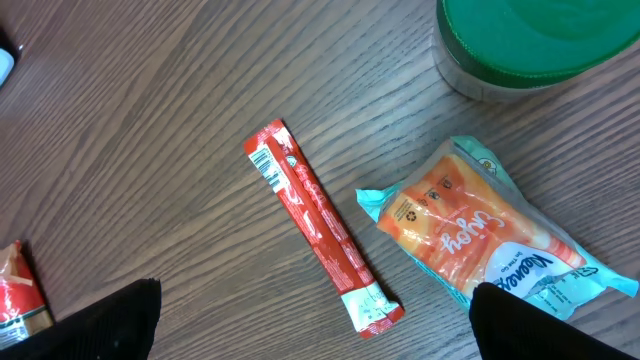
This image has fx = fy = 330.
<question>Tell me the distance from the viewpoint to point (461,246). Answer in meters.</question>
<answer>Somewhere near 0.150 m.</answer>
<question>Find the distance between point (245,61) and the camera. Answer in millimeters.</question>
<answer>About 227 mm.</answer>
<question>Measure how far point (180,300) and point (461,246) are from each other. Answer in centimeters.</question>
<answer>Best guess: 23.4 cm.</answer>
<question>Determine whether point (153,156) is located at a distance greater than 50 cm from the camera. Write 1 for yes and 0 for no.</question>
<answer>0</answer>
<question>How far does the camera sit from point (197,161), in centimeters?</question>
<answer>25.1 cm.</answer>
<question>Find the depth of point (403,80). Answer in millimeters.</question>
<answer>Around 196 mm.</answer>
